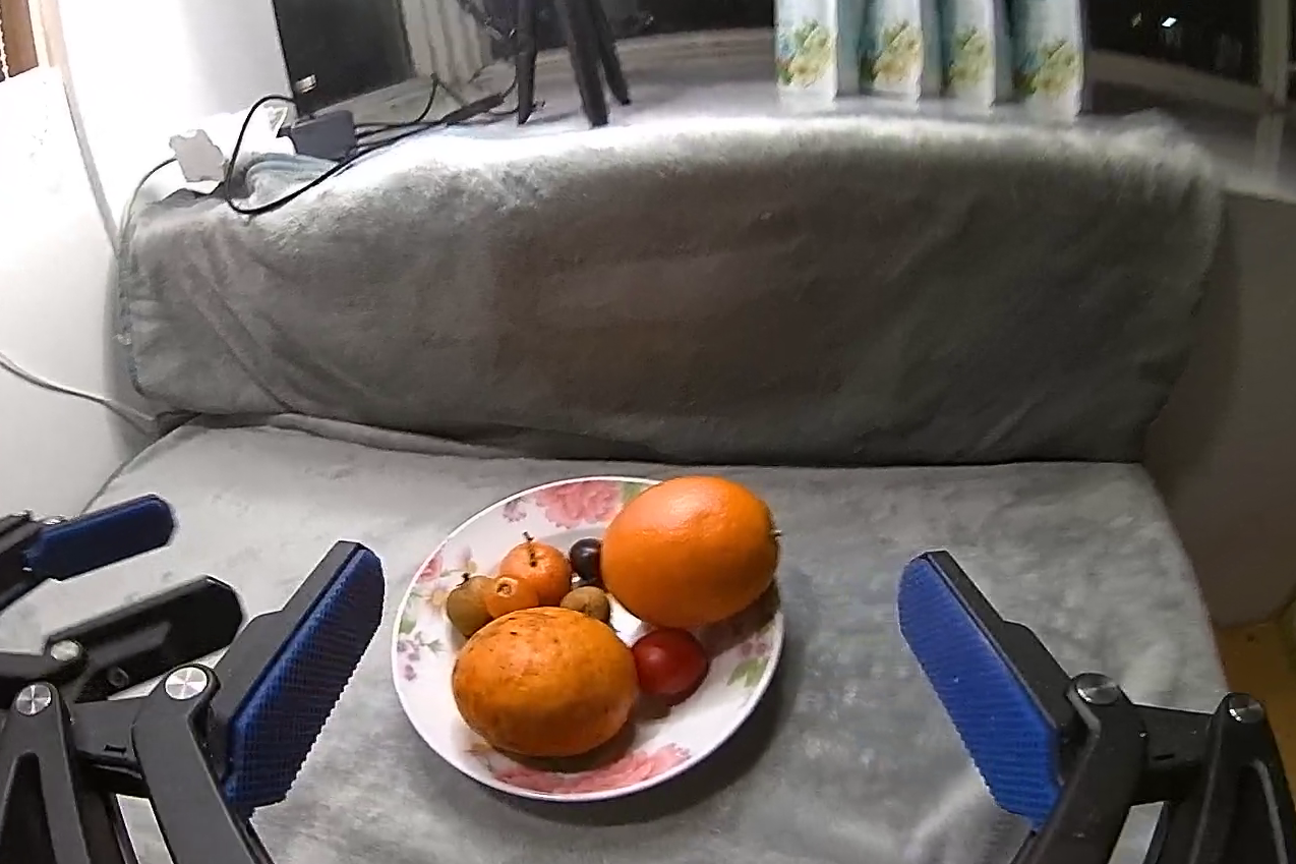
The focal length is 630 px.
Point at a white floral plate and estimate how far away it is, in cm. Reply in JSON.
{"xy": [556, 514], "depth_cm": 33.3}
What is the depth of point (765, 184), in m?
0.29
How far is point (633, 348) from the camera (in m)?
0.35
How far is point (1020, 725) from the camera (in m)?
0.06
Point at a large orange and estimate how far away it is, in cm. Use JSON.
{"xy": [692, 551], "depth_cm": 23.7}
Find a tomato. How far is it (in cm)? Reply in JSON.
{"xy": [669, 661], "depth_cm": 24.2}
